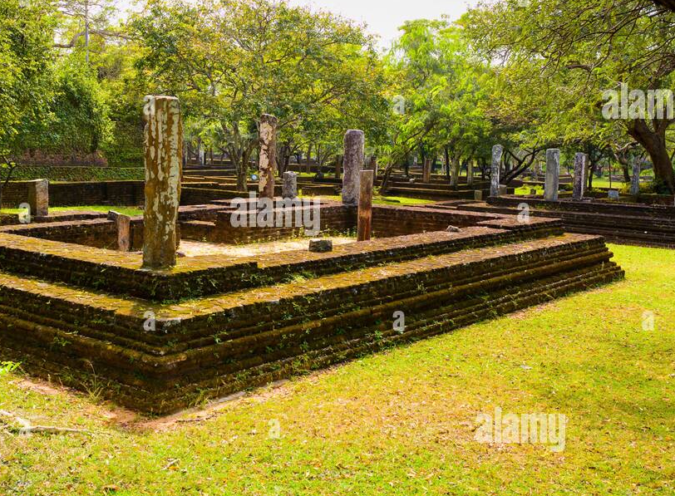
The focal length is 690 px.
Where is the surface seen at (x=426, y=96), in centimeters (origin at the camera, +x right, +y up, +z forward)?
(410, 711, 3294)

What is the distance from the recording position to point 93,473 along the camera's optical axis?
443 cm

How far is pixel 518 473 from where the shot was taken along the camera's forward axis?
500 cm

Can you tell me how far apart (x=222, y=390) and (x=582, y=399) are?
3.40 m

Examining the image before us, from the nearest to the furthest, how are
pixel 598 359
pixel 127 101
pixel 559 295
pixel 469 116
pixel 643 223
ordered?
pixel 598 359 < pixel 559 295 < pixel 643 223 < pixel 127 101 < pixel 469 116

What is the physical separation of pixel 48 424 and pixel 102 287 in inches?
89.2

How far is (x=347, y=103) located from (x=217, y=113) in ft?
15.9

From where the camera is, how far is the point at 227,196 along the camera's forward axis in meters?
23.4

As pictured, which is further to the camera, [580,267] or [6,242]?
[580,267]

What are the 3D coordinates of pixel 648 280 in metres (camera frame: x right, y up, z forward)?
(5.86, -0.62, 13.64)

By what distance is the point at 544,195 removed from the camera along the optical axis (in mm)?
23611

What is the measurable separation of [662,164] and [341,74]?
1112cm

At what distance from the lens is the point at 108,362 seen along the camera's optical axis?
20.4ft

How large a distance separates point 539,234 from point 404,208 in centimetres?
378

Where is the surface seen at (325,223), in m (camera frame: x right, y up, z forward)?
(-0.32, 0.60, 17.16)

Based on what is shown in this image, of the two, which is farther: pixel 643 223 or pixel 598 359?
pixel 643 223

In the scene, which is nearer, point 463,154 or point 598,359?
point 598,359

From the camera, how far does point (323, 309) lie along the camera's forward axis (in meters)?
7.84

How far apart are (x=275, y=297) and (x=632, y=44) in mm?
5766

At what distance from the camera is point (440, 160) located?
69.4m

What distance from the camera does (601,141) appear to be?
26.2 m

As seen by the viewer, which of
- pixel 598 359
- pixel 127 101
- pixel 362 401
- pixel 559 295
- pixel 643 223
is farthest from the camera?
pixel 127 101

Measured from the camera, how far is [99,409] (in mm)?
5810
